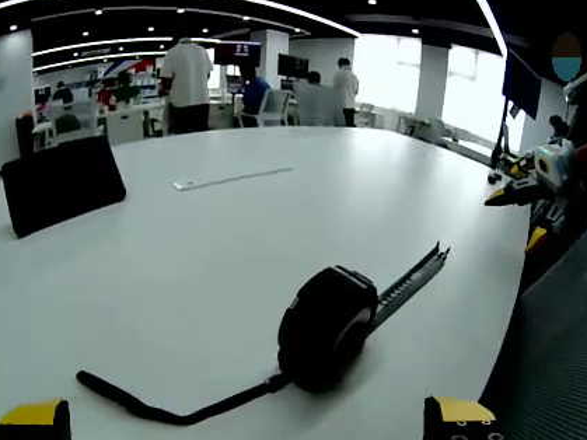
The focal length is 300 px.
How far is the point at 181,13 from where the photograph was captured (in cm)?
469.8

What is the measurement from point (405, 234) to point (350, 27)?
6809 millimetres

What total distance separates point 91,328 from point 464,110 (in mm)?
5995

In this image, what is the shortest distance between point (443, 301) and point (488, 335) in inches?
2.93

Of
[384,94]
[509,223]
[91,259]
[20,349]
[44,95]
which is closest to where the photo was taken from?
[20,349]

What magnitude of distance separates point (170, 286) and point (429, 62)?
6.37m

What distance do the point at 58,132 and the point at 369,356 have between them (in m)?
3.23

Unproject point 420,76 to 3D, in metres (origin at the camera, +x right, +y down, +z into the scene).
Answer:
(2.614, -2.953, 5.136)

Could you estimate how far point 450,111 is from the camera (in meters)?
4.86

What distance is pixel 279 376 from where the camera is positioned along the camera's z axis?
0.706 ft

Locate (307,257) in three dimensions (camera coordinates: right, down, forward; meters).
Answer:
(0.018, 0.048, 0.384)

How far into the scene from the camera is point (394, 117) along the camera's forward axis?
219.73 inches

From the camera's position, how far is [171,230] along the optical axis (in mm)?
406

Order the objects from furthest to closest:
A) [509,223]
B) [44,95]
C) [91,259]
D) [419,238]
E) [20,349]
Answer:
[44,95], [509,223], [419,238], [91,259], [20,349]

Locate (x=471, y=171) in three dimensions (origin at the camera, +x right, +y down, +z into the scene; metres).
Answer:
(0.798, -0.238, 1.151)

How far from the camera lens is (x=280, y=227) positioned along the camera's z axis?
448mm

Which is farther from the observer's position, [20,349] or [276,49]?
[276,49]

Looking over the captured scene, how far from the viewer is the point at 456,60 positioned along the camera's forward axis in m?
4.54

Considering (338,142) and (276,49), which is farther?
(276,49)

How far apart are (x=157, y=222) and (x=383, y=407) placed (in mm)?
395

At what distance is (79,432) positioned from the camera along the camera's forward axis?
13.3cm

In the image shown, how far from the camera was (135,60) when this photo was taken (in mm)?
5110

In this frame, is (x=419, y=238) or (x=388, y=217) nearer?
(x=419, y=238)
